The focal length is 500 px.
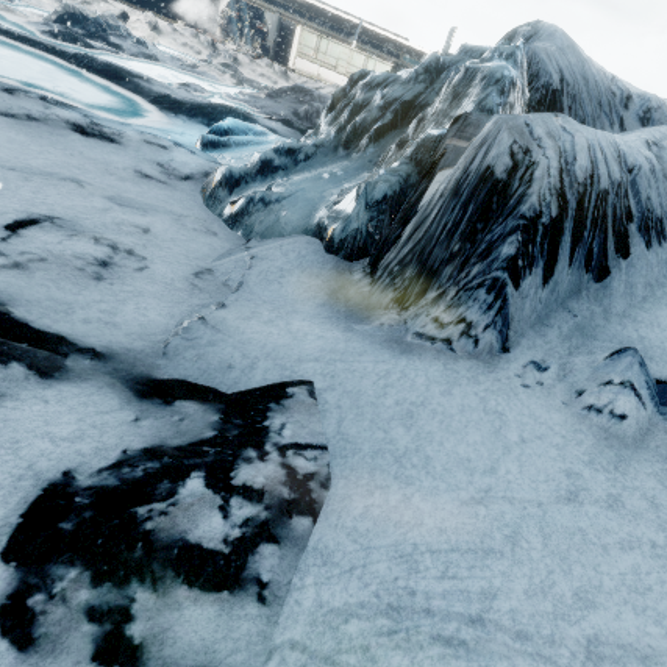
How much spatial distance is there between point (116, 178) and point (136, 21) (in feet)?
96.9

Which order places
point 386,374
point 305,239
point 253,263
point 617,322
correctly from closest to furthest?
point 386,374
point 617,322
point 253,263
point 305,239

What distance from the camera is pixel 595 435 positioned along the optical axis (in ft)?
13.3

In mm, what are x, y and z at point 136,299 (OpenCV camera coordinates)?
(-2311, -369, 6242)

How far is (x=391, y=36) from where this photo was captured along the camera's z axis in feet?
134

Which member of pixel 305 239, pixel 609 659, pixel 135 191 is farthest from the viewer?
pixel 135 191

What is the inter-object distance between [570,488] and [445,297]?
2640 millimetres

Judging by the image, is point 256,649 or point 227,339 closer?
point 256,649

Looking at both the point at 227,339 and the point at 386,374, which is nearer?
the point at 386,374

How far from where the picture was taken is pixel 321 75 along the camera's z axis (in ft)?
129

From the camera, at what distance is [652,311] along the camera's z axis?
214 inches

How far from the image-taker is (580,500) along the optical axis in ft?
11.4

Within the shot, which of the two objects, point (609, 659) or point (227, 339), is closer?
point (609, 659)

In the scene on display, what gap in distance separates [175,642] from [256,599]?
1.59ft

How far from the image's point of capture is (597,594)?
2.78 meters

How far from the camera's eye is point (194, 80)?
26.7 meters

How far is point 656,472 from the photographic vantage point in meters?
3.64

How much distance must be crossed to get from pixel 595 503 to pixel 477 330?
2.13 metres

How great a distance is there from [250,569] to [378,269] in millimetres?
4784

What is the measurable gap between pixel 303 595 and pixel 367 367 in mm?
2437

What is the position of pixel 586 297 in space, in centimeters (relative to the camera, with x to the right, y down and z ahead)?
(288, -39, 551)

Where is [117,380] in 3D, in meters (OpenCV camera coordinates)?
(-1.88, 0.44, 4.55)

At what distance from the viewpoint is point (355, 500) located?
11.7 feet
